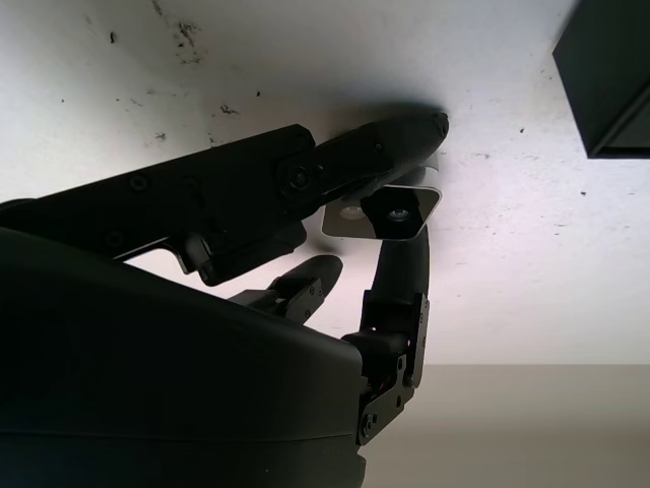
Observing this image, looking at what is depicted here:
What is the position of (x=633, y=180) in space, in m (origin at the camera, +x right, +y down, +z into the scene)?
(0.127, -0.027, 0.168)

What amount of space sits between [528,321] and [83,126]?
380 millimetres

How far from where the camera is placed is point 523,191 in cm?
17.7

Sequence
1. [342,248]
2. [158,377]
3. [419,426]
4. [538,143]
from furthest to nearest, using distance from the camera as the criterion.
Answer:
[419,426] → [342,248] → [538,143] → [158,377]

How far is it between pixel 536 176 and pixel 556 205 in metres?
0.031

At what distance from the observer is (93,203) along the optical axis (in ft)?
0.226

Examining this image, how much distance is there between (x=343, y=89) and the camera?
12.7cm

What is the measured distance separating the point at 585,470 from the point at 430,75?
0.798 metres

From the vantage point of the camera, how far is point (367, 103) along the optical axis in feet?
0.432

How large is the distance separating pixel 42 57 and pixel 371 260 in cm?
17.3

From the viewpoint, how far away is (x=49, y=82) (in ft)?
0.412

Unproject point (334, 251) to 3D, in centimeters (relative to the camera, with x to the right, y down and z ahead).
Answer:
(0.1, 0.4, 22.2)

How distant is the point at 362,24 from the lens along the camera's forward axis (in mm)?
106

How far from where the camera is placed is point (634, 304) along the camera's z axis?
12.79 inches

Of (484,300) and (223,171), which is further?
(484,300)

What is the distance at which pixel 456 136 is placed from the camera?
0.145m

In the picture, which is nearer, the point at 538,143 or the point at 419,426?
the point at 538,143

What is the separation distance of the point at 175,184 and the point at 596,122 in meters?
0.092

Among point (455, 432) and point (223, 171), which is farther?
point (455, 432)

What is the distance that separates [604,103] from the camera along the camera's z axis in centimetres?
8.7

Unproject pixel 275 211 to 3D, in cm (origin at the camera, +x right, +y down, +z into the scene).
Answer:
(-1.3, -0.7, 8.7)

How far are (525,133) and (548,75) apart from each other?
0.026m

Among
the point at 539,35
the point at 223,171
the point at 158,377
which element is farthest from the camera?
the point at 539,35
